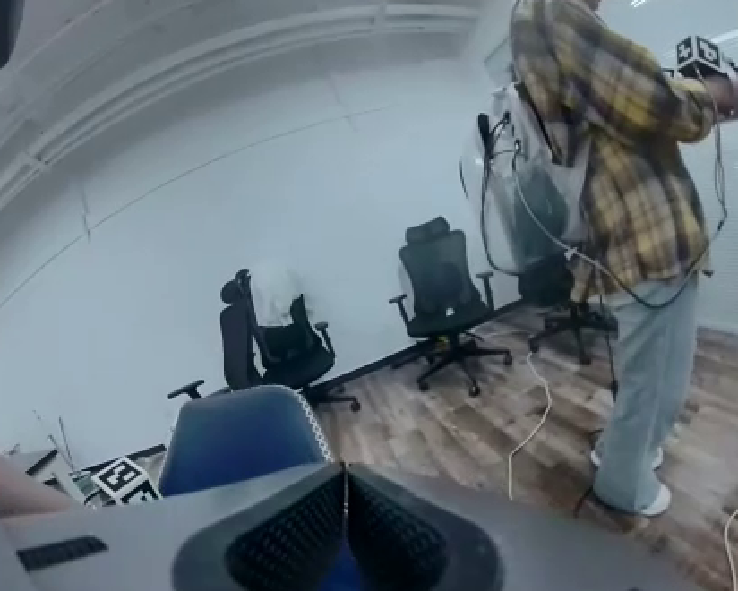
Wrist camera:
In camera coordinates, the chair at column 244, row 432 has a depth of 35cm.
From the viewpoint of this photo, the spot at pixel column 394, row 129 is 225cm away.
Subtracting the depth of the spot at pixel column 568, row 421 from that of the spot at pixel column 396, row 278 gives 130cm.
